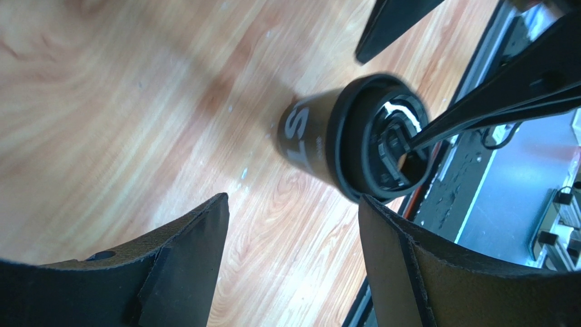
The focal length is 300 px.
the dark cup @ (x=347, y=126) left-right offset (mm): 31 right
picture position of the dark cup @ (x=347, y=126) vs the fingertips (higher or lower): higher
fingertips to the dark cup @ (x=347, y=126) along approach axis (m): 0.046
